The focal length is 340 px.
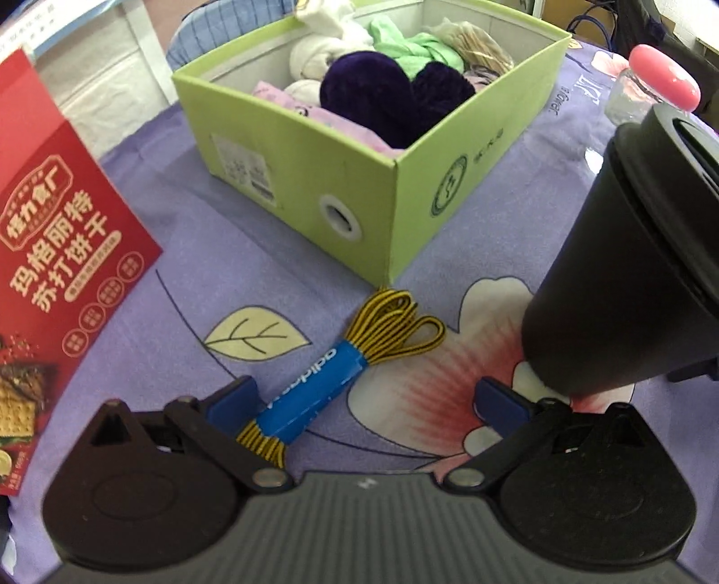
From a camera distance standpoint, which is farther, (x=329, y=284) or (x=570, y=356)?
(x=329, y=284)

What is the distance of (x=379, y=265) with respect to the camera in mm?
150

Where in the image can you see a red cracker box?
(59, 252)

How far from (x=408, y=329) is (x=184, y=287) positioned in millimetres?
123

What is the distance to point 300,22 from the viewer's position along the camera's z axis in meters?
0.172

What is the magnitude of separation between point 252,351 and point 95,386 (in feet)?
0.344

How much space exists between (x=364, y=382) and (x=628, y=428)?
0.107 metres

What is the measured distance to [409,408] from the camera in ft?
0.454

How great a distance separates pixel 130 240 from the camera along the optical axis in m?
0.151

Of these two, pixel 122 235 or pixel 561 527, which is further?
pixel 122 235

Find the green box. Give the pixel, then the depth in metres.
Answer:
(315, 180), 0.131 metres

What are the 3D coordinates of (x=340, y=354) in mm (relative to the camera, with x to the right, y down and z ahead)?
(-12, 23, 139)

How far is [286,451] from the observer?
0.129 metres

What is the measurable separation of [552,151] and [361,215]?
8.14 inches

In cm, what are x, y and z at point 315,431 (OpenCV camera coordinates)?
(-2.3, 5.6, 13.4)

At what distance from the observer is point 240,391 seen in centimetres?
11.7

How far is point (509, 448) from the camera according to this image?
69 millimetres

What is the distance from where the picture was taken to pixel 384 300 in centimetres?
15.3
